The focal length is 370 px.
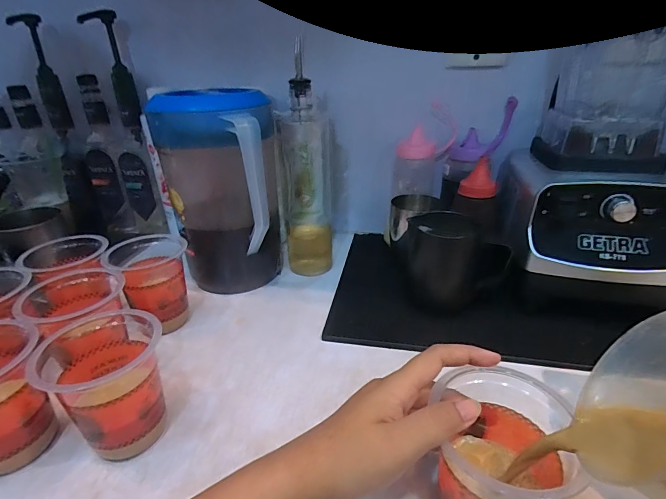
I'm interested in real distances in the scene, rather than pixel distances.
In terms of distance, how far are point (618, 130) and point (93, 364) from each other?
60.7 cm

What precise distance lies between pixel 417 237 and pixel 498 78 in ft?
0.979

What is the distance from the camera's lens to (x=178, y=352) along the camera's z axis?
0.433m

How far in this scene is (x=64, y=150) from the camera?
700 millimetres

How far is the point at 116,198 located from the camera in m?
0.721

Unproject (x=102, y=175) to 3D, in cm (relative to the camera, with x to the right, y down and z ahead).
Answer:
(-43.3, -13.9, 70.1)

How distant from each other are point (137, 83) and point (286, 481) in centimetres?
68.5

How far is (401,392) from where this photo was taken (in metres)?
0.246

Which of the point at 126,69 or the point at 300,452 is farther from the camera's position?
the point at 126,69

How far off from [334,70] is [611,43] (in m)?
0.387

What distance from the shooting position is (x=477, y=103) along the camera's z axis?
22.90 inches

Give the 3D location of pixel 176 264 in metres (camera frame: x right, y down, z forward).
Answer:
(-0.186, 0.018, 0.444)

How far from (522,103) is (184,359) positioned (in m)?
0.594

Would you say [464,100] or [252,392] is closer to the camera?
[252,392]

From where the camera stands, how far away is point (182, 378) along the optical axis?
398mm

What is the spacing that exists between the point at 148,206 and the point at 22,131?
0.310 meters

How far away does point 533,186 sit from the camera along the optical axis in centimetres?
43.9

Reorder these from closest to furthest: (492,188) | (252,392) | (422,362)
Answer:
(422,362)
(252,392)
(492,188)

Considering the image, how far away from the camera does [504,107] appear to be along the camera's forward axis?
57.6 centimetres

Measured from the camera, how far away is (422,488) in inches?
11.45

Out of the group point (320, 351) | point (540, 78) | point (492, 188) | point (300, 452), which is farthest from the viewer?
point (540, 78)

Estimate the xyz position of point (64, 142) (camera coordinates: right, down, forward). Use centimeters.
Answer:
(-50.4, -20.1, 69.8)

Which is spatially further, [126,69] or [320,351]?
[126,69]
